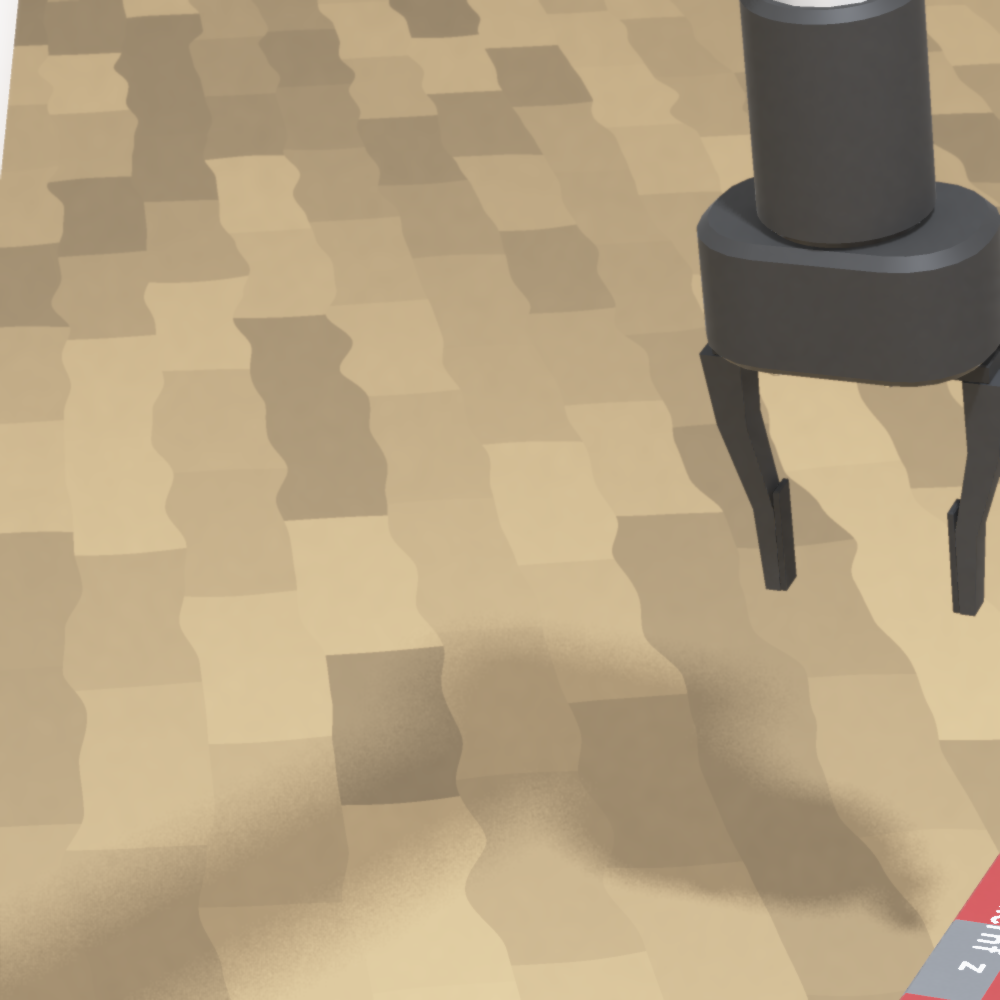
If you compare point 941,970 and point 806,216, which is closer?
point 941,970

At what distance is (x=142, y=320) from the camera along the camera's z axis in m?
2.022

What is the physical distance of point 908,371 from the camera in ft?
3.838

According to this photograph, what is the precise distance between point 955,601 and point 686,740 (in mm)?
294

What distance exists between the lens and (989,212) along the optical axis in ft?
3.855

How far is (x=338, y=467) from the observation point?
5.930 feet

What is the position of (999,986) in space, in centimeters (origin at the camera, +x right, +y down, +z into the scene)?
(8.9, 8.6, 73.0)

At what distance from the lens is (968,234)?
1163mm

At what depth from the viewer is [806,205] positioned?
3.798 feet

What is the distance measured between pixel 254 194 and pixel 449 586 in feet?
2.024

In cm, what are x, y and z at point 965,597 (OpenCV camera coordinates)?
(13.9, 2.9, 122.8)

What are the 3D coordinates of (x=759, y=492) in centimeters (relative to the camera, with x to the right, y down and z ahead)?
(7.8, -0.2, 123.9)

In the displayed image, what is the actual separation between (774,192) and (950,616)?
488 millimetres

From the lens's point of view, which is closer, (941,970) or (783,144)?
(941,970)

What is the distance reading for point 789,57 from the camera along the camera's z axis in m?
1.136

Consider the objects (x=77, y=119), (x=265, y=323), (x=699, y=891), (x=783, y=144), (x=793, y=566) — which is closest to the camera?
(x=783, y=144)

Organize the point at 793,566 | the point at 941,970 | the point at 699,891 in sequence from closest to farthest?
1. the point at 941,970
2. the point at 793,566
3. the point at 699,891

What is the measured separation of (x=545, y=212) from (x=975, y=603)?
3.237ft

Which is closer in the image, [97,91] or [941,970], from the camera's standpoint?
[941,970]

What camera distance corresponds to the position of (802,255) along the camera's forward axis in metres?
1.166

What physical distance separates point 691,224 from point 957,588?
0.950 meters

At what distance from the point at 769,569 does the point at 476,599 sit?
1.343 ft

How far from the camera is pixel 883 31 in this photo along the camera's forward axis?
113.2 cm
